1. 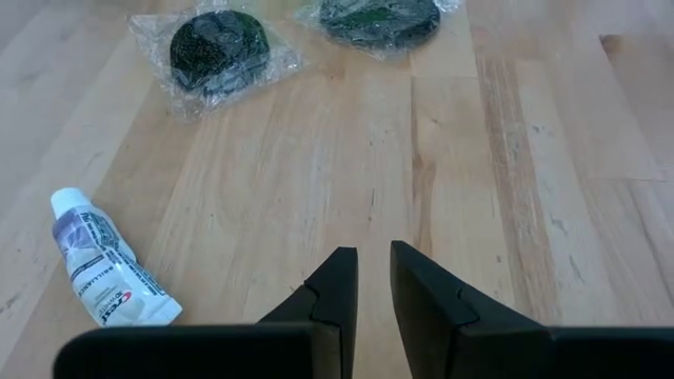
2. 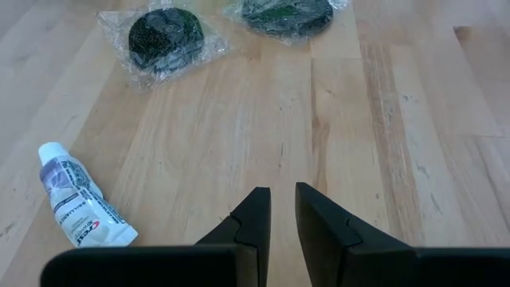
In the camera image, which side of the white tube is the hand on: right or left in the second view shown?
Right
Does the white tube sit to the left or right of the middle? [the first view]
Left
